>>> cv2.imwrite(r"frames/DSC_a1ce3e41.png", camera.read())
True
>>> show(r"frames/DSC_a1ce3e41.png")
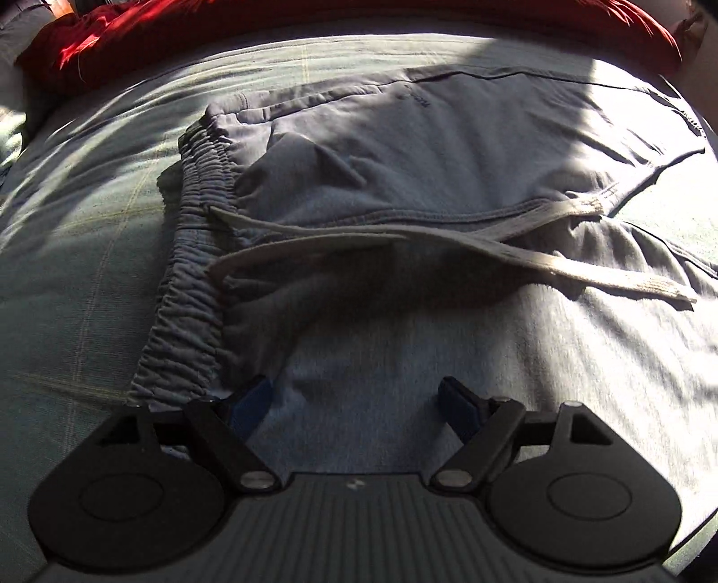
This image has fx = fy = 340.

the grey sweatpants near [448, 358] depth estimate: 166 mm
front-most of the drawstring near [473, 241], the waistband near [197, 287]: The waistband
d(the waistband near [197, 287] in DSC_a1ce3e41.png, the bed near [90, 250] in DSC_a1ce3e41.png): 157 mm
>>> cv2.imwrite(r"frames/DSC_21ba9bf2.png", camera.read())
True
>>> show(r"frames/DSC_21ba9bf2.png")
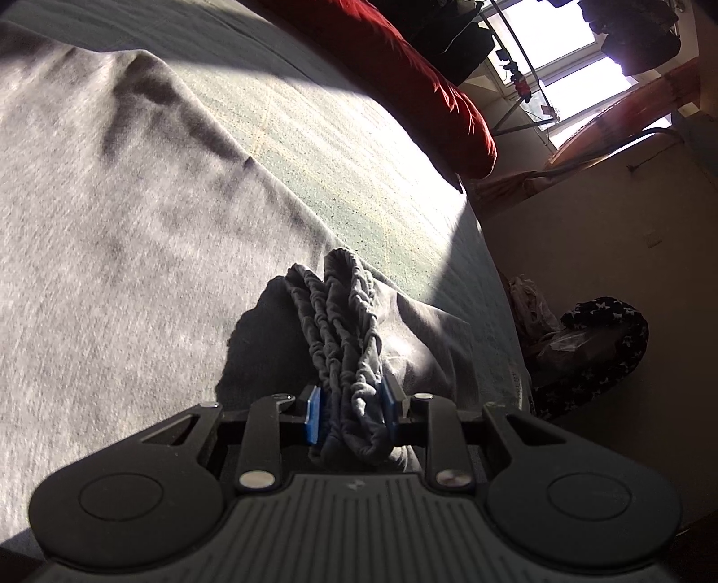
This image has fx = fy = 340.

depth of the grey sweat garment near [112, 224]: 121 mm
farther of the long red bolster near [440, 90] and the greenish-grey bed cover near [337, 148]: The long red bolster
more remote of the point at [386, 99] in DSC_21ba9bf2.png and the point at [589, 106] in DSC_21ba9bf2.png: The point at [589, 106] in DSC_21ba9bf2.png
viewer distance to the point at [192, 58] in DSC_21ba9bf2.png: 219 mm
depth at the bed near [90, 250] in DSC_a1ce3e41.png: 212 mm
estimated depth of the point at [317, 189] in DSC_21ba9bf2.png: 280 mm
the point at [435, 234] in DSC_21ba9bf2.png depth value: 489 mm
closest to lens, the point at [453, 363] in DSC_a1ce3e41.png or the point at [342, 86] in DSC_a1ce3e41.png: The point at [453, 363] in DSC_a1ce3e41.png
